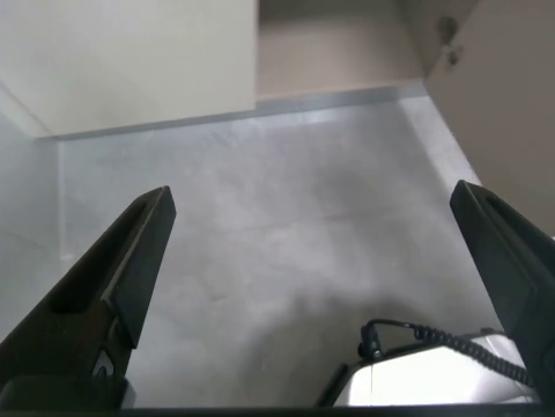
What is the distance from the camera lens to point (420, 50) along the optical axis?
81.7cm

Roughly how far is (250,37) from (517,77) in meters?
0.43

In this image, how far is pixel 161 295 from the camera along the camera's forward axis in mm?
759

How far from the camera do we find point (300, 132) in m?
0.89

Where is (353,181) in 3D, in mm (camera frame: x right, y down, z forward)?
(175, -62, 868)

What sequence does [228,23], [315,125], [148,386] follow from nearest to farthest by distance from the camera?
1. [228,23]
2. [148,386]
3. [315,125]

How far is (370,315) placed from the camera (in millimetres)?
778

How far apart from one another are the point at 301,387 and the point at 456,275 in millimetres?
413

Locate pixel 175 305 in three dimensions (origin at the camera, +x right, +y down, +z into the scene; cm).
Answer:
(-20.4, 19.3, 75.7)

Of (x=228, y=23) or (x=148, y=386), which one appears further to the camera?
(x=148, y=386)

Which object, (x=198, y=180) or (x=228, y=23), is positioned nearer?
(x=228, y=23)

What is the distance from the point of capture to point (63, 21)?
0.47 meters

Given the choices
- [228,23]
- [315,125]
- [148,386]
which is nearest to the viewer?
[228,23]

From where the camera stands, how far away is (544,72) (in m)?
0.55

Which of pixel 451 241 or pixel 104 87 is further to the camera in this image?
pixel 451 241

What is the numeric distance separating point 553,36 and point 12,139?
86.9cm

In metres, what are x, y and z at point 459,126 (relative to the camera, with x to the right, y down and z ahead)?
(0.371, -0.166, 0.758)

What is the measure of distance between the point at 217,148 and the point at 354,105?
0.35 metres

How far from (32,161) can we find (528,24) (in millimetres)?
871

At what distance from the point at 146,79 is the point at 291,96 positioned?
298 millimetres

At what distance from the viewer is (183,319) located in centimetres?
75.0

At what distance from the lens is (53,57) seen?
0.52 meters

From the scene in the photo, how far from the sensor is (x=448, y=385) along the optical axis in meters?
0.49
